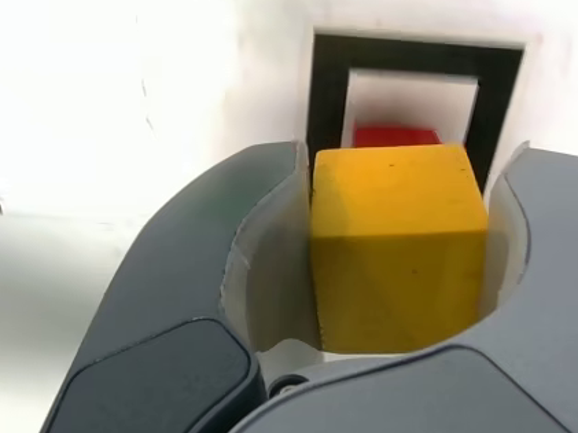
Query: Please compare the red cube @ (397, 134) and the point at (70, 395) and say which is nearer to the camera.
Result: I'd say the point at (70, 395).
